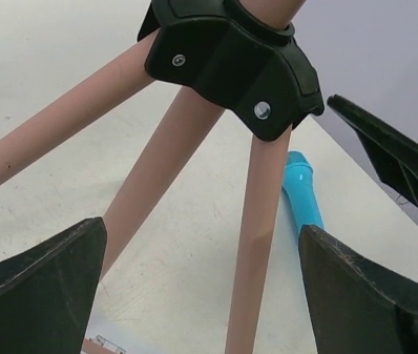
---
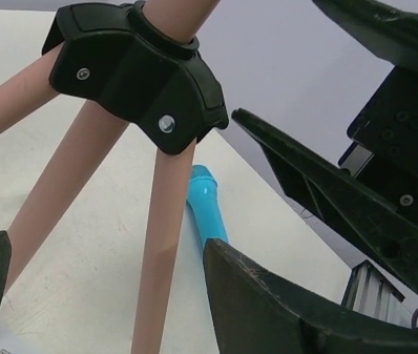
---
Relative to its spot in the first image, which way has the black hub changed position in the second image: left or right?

left

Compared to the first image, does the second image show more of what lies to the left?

no

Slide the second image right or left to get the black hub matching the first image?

right

